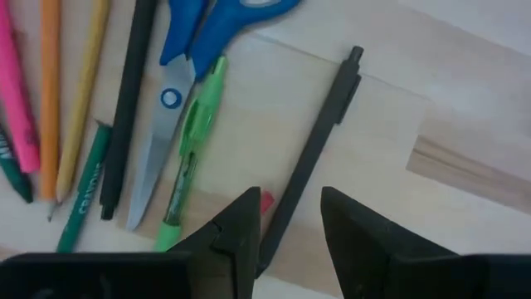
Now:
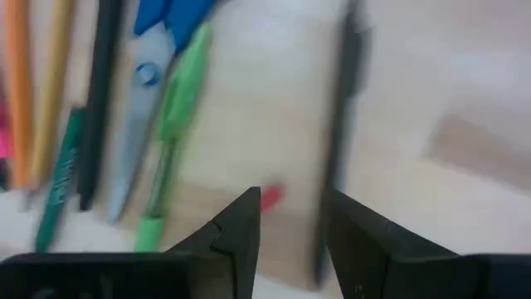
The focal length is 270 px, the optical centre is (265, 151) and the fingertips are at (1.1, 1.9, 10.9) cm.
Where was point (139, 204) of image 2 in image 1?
[158, 212]
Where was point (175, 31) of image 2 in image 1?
[195, 62]
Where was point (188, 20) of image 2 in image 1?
[209, 53]
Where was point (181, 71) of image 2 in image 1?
[201, 96]
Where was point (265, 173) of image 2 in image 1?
[264, 181]
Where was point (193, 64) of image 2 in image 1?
[212, 91]
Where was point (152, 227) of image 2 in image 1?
[169, 234]
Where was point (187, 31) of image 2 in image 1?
[207, 62]
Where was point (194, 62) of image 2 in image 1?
[213, 89]
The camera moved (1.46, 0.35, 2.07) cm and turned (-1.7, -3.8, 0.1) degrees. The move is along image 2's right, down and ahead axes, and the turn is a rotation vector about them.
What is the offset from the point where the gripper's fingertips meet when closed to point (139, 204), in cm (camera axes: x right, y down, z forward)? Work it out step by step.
Same point in image 1: (158, 212)
Lens distortion: small
Corrected for the turn = (158, 212) rotated by (1.7, 3.8, -0.1) degrees = (179, 202)
Disparity in x = 179 - 139 = 40 px
Pixels from centre = 179 - 265 = -86 px
Depth = (focal length * move right - pixels from centre * move ahead) / disparity = (270 * 1.46 - (-86) * 2.07) / 40 = (394.2 - (-178.02)) / 40 = 572.22 / 40 = 14.3 cm
Right of the camera = (x - centre x) * depth / focal length = (139 - 265) * 14.3 / 270 = -6.7 cm
Down from the camera = (y - centre y) * depth / focal length = (204 - 151) * 14.3 / 270 = 2.8 cm
From the fingertips = (right, down, depth) - fingertips = (-6.7, 2.8, 14.3) - (1.1, 1.9, 10.9) = (-7.8, 0.9, 3.4) cm
Between the fingers? no
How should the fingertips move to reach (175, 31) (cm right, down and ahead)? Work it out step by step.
Same point in image 1: (195, 62)
Lens distortion: small
Corrected for the turn = (195, 62) rotated by (1.7, 3.8, -0.1) degrees = (213, 55)
Disparity in x = 213 - 175 = 38 px
Pixels from centre = 213 - 265 = -52 px
Depth = (focal length * move right - pixels from centre * move ahead) / disparity = (270 * 1.46 - (-52) * 2.07) / 38 = (394.2 - (-107.64)) / 38 = 501.84 / 38 = 13.2 cm
Right of the camera = (x - centre x) * depth / focal length = (175 - 265) * 13.2 / 270 = -4.4 cm
Down from the camera = (y - centre y) * depth / focal length = (31 - 151) * 13.2 / 270 = -5.9 cm
From the fingertips = (right, down, depth) - fingertips = (-4.4, -5.9, 13.2) - (1.1, 1.9, 10.9) = (-5.5, -7.8, 2.3) cm
Between the fingers? no
